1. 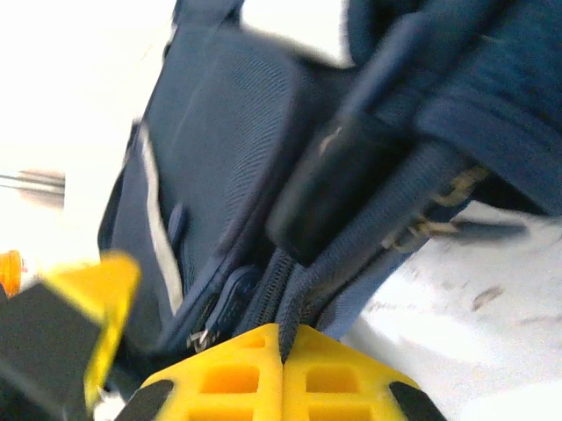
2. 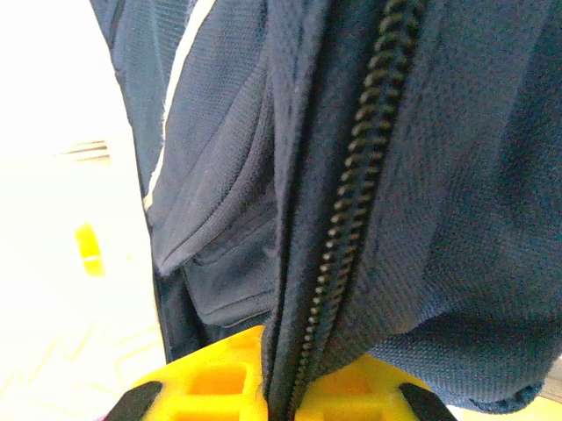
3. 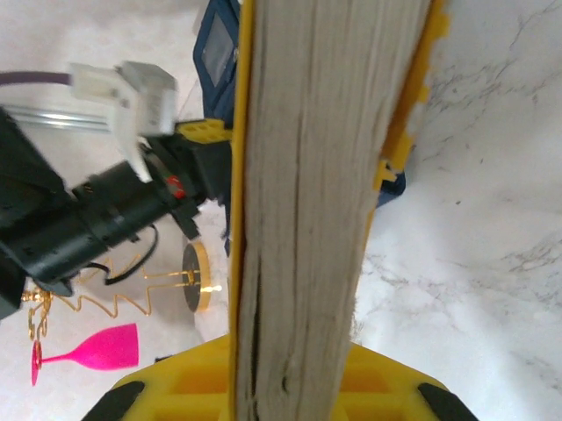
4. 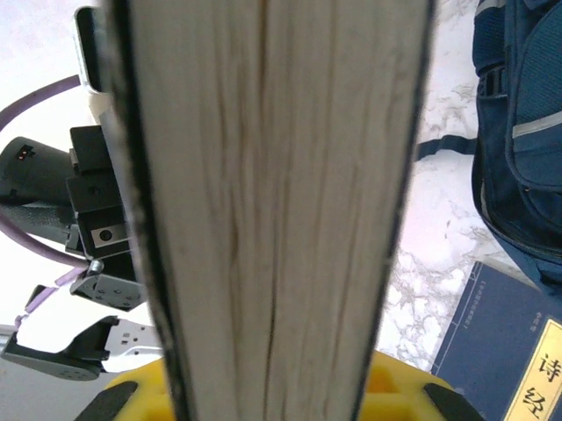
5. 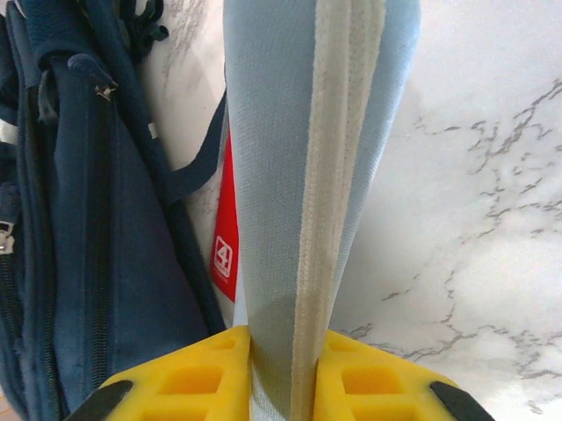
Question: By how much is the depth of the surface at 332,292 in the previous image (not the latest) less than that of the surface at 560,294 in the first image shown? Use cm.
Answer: 7.4cm

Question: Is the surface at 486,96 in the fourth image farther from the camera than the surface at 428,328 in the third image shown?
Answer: yes

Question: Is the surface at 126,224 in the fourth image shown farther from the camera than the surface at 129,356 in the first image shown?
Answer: yes

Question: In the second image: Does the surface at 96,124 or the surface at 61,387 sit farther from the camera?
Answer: the surface at 96,124

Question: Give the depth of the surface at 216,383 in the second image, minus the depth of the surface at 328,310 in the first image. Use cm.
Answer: -3.5cm

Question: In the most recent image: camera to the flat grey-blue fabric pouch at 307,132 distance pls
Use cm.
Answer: ~6.6cm

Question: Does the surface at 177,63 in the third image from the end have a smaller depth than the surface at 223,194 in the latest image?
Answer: no

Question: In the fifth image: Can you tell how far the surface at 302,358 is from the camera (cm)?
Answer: ~7.5cm

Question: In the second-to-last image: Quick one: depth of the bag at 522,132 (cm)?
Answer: ~25.9cm

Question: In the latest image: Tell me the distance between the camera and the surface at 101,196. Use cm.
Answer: ~20.2cm

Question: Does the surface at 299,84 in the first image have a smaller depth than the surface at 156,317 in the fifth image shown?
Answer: yes

